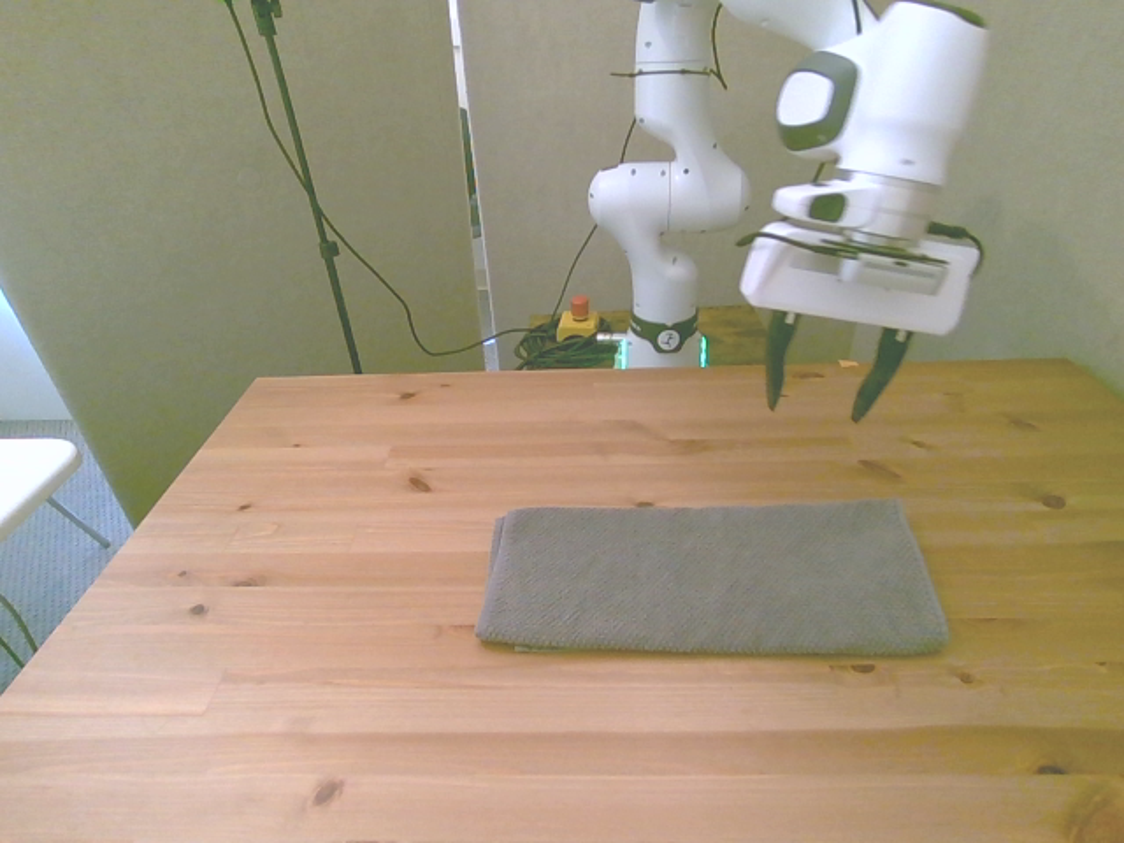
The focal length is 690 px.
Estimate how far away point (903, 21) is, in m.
0.543
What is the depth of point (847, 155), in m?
0.597
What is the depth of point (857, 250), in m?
0.597
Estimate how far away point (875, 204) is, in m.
0.567
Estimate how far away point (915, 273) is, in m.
0.614
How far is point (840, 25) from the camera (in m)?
0.719
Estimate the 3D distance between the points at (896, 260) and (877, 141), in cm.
10.4
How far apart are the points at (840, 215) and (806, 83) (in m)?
0.131
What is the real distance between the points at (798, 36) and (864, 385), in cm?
39.3
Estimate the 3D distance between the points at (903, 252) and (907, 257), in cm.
1.2
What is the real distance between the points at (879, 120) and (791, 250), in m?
0.118
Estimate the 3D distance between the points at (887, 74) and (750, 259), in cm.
17.4
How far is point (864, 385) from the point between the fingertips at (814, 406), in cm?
5.1
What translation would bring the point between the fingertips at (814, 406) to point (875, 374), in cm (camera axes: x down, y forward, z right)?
-2.9, -2.4, 4.9
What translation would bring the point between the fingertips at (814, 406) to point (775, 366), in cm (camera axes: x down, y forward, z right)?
-3.7, -2.7, -4.6
